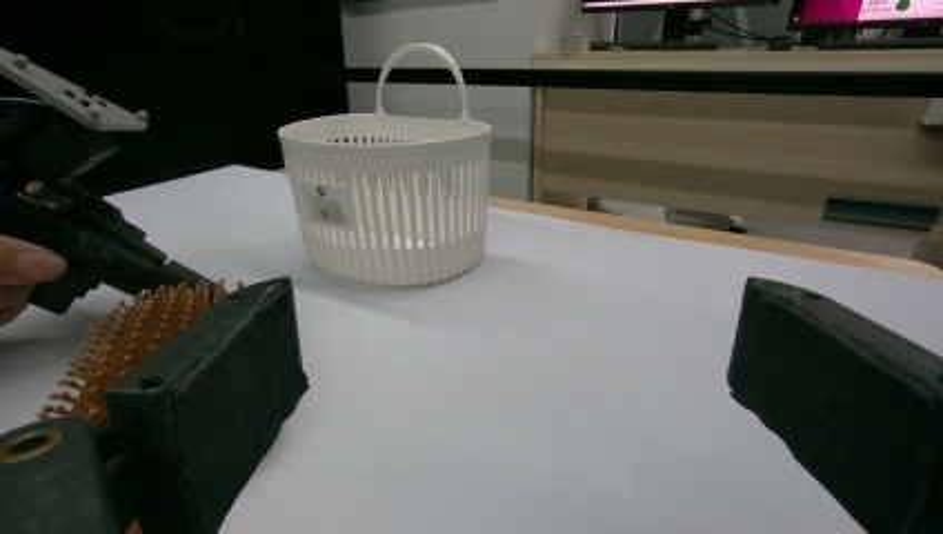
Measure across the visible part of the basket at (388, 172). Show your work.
Physical size ≈ 14.1 cm
Opposite edges: (292, 193), (487, 148)
Size in the image = √((487 - 292)² + (193 - 148)²) = 200 px
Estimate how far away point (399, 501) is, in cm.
18.1
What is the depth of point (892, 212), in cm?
115.9
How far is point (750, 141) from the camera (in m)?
1.247
